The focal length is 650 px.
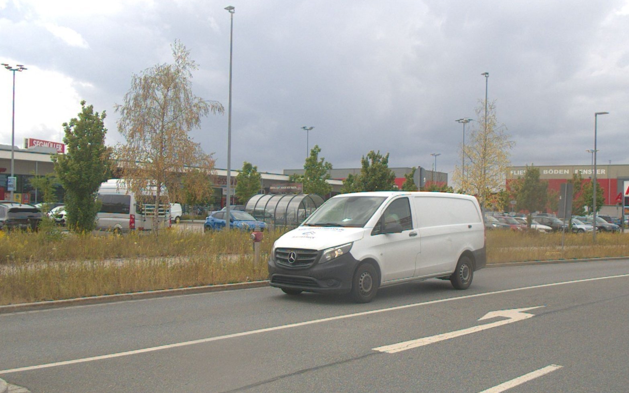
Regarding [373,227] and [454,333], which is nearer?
[454,333]

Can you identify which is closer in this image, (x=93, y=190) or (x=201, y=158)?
(x=201, y=158)

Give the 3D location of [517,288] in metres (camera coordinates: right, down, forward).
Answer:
(3.97, 1.71, 12.58)

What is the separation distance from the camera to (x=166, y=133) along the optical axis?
19.9 m

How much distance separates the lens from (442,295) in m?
11.8

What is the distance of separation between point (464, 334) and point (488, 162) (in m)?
25.6

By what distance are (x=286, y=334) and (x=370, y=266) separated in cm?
331

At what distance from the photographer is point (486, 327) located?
8.44m

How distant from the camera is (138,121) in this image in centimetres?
1998

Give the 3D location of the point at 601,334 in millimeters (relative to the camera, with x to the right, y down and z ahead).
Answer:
(3575, 1641, 7996)

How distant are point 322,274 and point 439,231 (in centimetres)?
280

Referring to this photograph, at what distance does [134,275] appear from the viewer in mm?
12190

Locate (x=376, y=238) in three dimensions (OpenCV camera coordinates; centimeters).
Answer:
(107, 69, 1112)

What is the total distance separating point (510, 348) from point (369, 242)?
421cm

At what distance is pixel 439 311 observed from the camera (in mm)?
9749

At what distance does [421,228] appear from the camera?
1204cm

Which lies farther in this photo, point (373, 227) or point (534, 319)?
point (373, 227)

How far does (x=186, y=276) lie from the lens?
1271 cm

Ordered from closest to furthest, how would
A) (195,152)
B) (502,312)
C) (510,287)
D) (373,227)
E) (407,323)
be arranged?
(407,323), (502,312), (373,227), (510,287), (195,152)

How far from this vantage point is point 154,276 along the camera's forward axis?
13.2 metres

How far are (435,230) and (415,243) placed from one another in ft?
2.29

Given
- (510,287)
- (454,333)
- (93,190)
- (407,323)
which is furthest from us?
(93,190)

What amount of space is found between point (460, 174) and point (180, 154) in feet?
57.8
